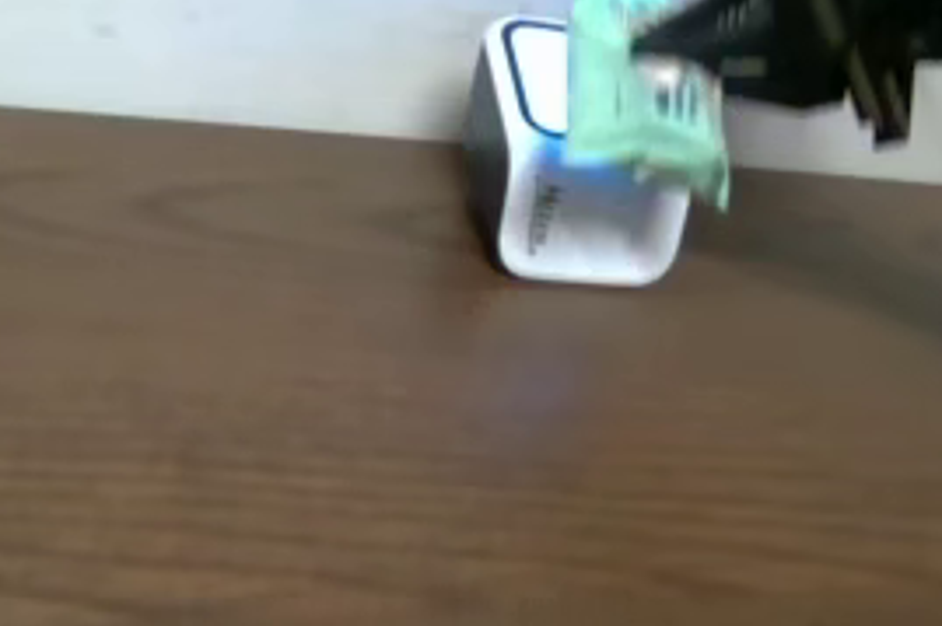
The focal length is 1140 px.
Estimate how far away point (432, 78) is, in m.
0.620
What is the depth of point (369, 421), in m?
0.414
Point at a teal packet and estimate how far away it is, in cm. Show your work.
Location: (642, 99)
Edge pixels: (567, 80), (718, 86)
Span in the image = √((718 − 567)² + (86 − 80)²) = 151 px
Real span ≈ 6.6 cm
Distance from the camera = focal length × real span / span in the image = 1140 × 6.6 / 151 = 49.8 cm
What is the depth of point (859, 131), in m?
0.710
